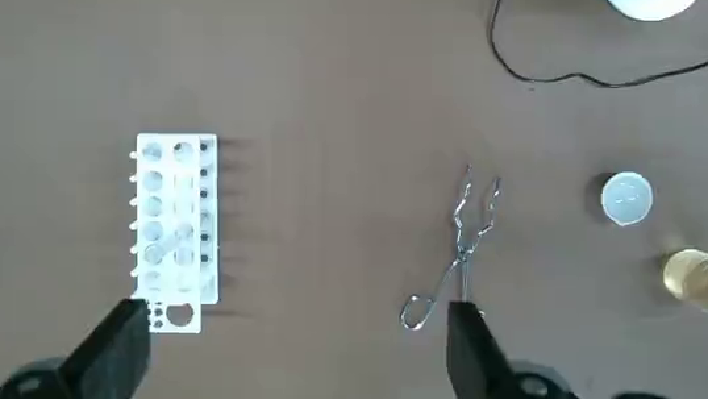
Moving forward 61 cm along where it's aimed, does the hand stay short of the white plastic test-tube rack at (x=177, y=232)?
no
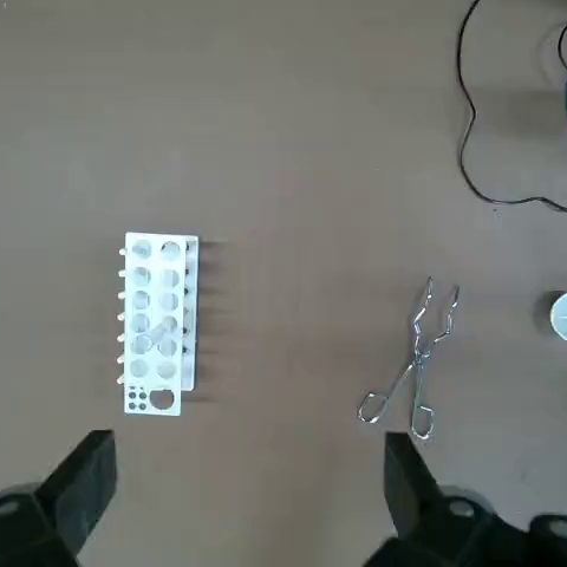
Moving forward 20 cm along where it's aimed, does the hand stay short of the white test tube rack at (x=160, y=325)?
yes
